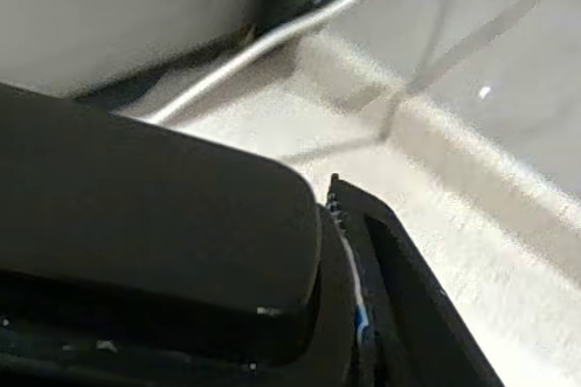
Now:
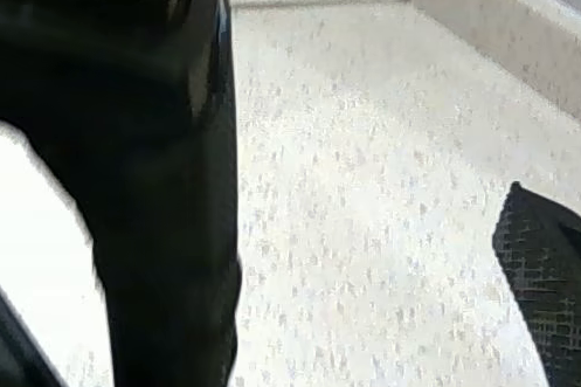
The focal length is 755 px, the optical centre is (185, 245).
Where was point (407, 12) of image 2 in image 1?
[385, 149]
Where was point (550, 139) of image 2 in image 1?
[496, 265]
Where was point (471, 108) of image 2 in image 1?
[434, 243]
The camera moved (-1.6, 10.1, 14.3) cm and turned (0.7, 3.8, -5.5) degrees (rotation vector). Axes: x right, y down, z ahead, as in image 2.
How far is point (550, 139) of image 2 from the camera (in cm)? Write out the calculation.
Same point in image 1: (496, 265)
Lens distortion: small
Without the rotation = (496, 265) rotated by (-0.7, -3.8, 5.5) degrees = (435, 300)
Shift in y = 300 − 139 = 161 px
Pixels from centre = 300 − 245 = 55 px
Depth = (focal length × move down − pixels from centre × move ahead) ÷ shift = (755 × 10.1 − 55 × 14.3) ÷ 161 = (7625.5 − 786.5) ÷ 161 = 6839 ÷ 161 = 42.5 cm
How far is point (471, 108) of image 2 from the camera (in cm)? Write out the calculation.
Same point in image 1: (434, 243)
Lens distortion: small
Without the rotation = (434, 243) rotated by (-0.7, -3.8, 5.5) degrees = (378, 273)
Shift in y = 273 − 108 = 165 px
Pixels from centre = 273 − 245 = 28 px
Depth = (focal length × move down − pixels from centre × move ahead) ÷ shift = (755 × 10.1 − 28 × 14.3) ÷ 165 = (7625.5 − 400.4) ÷ 165 = 7225.1 ÷ 165 = 43.8 cm
